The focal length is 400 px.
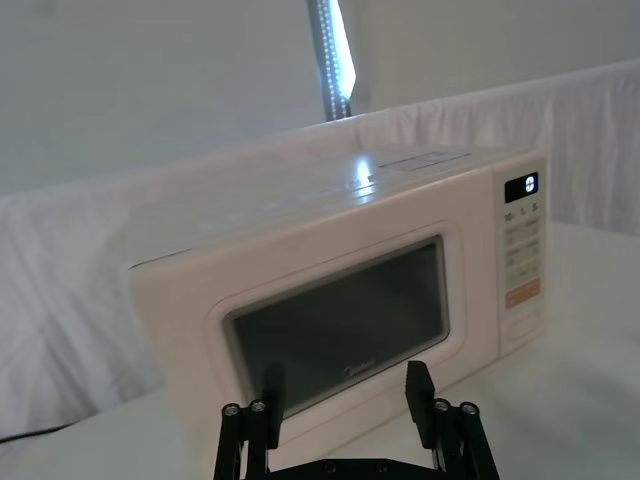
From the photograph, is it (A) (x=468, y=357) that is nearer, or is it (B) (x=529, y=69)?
(A) (x=468, y=357)

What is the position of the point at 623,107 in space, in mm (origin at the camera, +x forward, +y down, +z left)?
(1012, -341, -773)

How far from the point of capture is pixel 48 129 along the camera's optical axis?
2.232 feet

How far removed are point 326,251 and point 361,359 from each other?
0.127 meters

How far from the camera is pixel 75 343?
0.559 meters

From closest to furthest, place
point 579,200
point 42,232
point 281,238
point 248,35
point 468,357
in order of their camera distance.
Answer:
point 281,238 → point 468,357 → point 42,232 → point 248,35 → point 579,200

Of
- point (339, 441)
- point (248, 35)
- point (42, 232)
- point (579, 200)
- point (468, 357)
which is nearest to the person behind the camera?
point (339, 441)

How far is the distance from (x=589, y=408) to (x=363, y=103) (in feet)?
2.453

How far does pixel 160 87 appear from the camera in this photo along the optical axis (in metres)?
0.752

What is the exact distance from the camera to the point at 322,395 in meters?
0.378

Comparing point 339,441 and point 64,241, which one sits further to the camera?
point 64,241

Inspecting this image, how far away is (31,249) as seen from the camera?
51.6cm

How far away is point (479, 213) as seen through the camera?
15.84 inches

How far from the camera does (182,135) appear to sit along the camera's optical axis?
78.8cm

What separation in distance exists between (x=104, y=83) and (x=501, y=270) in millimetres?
726

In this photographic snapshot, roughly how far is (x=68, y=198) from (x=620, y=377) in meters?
0.704

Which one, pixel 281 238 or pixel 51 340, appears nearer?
pixel 281 238

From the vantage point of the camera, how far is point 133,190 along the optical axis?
557 millimetres

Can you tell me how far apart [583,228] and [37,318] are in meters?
0.968

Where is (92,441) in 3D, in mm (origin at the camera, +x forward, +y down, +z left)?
(488, 251, 287)

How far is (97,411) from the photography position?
58.9 cm

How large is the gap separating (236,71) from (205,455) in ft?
2.335

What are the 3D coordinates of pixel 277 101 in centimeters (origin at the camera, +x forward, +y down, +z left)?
(85.4, -29.8, 9.9)
